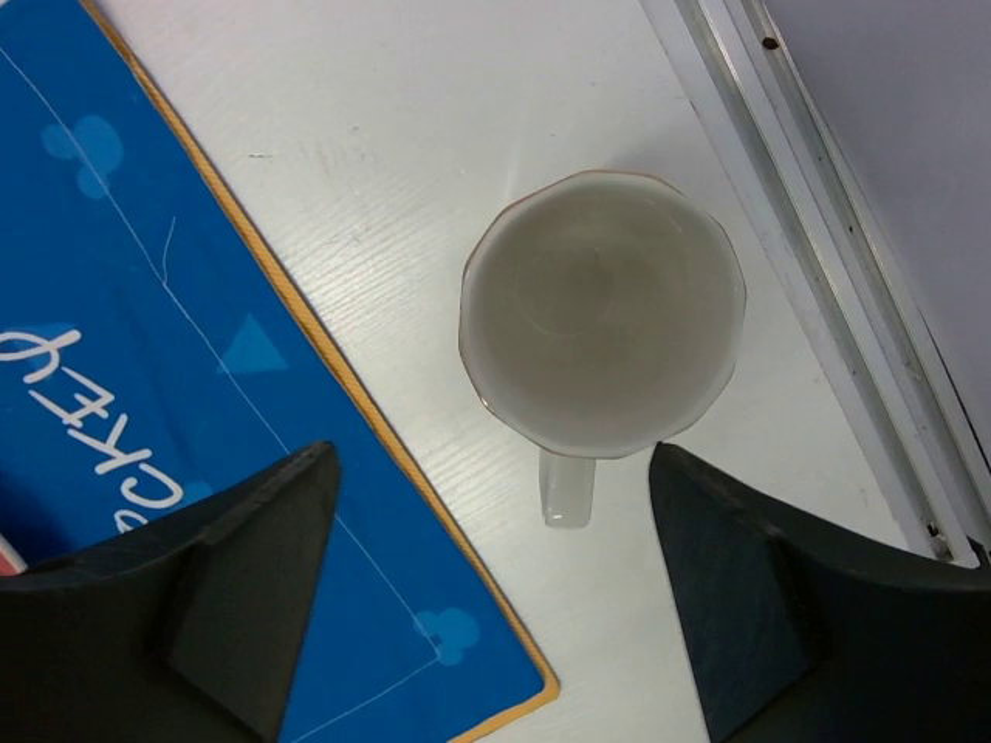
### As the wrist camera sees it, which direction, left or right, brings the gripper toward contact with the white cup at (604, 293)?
right

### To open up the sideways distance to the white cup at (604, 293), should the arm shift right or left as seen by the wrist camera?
left

